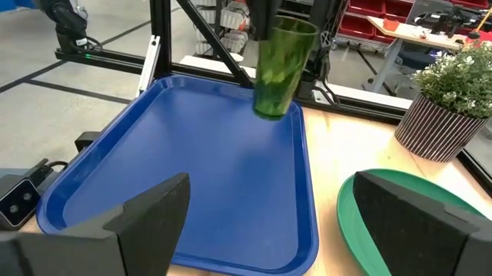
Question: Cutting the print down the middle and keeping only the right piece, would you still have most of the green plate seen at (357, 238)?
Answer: yes

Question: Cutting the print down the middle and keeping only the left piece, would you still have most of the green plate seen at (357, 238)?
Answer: no

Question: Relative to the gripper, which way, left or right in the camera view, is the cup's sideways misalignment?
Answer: right

